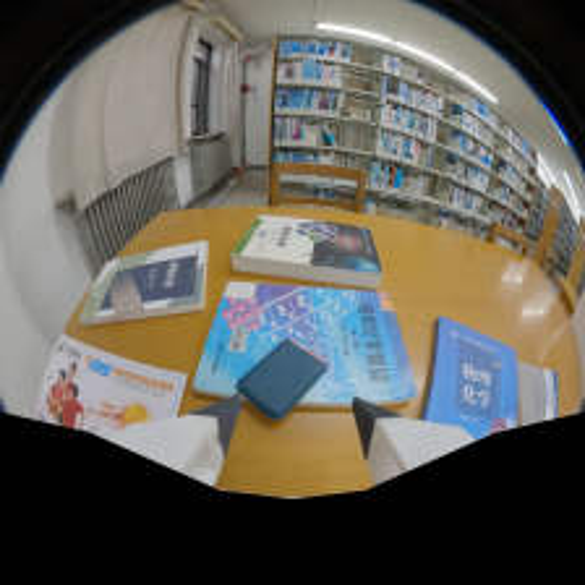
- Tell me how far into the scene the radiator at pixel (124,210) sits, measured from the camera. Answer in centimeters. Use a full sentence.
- Looking through the camera, the radiator at pixel (124,210) is about 117.3 cm away.
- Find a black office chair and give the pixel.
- I can't tell, because I don't see any black office chair.
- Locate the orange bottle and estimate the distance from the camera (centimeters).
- No orange bottle in view, so I can't say.
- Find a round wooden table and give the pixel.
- (432,280)
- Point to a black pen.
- I don't see the black pen anywhere in the frame.
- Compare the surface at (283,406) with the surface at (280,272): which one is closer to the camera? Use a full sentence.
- For the surface at (283,406) versus the surface at (280,272), closer to the camera is the surface at (283,406).
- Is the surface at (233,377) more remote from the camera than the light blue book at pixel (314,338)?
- no
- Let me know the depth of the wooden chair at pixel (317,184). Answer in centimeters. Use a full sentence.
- Relative to the camera, the wooden chair at pixel (317,184) sits at a depth of 228.1 cm.
